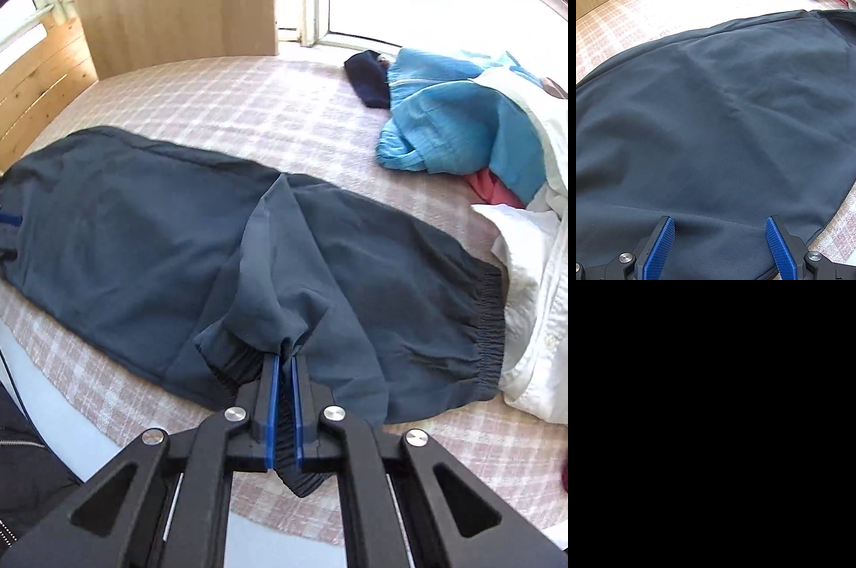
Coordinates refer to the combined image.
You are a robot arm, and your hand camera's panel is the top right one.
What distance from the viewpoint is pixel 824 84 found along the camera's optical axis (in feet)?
0.629

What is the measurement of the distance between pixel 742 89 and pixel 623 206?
14.9 cm

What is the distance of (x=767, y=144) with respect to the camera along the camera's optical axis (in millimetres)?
159

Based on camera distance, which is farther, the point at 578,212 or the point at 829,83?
the point at 829,83

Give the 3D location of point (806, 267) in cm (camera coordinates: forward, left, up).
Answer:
(6.4, -4.1, -5.5)

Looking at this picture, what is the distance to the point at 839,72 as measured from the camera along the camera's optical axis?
8.16 inches

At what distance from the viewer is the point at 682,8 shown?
32.4 cm

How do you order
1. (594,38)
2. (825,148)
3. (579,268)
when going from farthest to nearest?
(594,38) > (825,148) > (579,268)

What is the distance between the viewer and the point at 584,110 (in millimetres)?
167

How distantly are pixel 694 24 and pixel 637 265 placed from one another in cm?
35.6

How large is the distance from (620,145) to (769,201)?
0.446ft

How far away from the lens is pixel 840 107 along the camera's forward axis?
7.25 inches

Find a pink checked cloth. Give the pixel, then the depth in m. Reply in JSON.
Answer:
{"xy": [578, 51], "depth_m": 0.301}

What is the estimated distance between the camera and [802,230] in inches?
5.29

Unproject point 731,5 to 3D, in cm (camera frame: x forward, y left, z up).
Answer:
(33.0, -2.9, 28.7)

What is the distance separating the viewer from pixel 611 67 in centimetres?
18.6

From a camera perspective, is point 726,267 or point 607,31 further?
point 607,31

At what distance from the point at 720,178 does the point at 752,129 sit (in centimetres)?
5.0
